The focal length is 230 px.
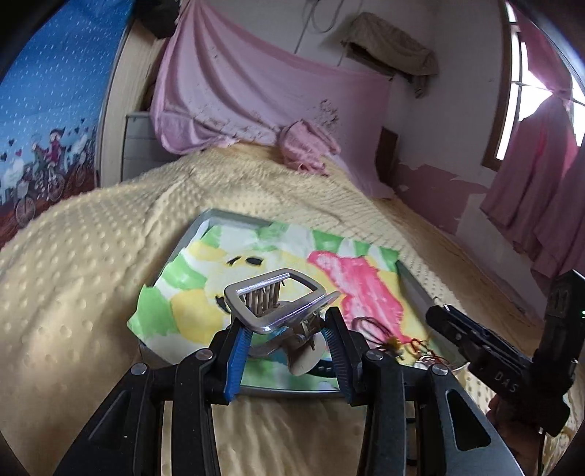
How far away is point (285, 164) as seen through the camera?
41.56 inches

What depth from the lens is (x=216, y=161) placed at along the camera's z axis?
0.73 meters

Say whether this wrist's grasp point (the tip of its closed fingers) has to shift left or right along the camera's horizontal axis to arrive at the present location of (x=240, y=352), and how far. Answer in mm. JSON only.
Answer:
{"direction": "left", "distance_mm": 20}

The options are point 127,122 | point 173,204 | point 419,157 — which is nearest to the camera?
point 173,204

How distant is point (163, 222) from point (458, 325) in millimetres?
346

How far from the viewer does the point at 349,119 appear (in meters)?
1.41

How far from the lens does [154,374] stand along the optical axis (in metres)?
0.07

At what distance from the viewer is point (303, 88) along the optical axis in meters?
1.26

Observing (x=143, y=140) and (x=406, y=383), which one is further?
(x=143, y=140)

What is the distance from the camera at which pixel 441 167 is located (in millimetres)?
1154

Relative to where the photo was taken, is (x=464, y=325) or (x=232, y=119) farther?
(x=232, y=119)

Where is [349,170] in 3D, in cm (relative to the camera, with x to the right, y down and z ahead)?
(41.2, -57.4, 141.6)

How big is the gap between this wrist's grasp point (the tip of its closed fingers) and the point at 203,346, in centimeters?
8.3

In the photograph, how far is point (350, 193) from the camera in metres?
0.90

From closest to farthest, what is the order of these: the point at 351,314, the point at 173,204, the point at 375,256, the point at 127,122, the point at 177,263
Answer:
the point at 177,263 → the point at 351,314 → the point at 173,204 → the point at 375,256 → the point at 127,122

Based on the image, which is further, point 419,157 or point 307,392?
point 419,157

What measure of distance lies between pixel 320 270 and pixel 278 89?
1457mm

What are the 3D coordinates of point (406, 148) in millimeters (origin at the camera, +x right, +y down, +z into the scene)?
(949, -861, 1496)

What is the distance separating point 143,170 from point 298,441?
1.40 meters

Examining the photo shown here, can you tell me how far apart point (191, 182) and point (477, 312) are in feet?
2.77

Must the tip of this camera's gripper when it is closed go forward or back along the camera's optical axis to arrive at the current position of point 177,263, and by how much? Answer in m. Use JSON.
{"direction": "forward", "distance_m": 0.077}

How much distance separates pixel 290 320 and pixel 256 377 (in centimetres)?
8.4

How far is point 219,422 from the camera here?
0.11 meters

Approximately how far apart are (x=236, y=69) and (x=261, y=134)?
584 mm

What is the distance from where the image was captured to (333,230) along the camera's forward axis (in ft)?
1.57

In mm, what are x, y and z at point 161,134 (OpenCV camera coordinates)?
(-672, -638, 927)

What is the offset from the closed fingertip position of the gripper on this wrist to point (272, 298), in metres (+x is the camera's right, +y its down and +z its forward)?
(-0.010, -0.009, 0.003)
